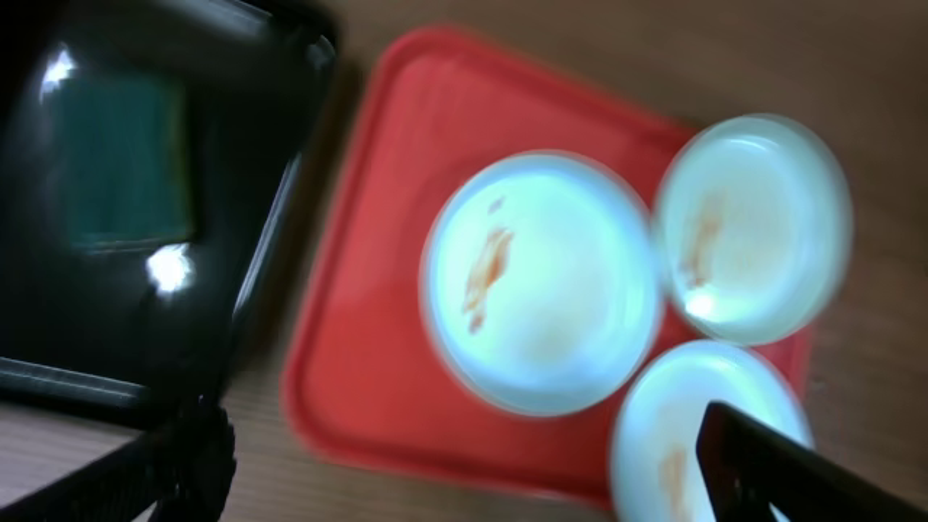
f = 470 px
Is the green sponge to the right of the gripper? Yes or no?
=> No.
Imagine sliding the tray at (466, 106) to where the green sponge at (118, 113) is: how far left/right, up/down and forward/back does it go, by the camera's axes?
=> 7.5 inches left, 1.2 inches down and 3.4 inches back.
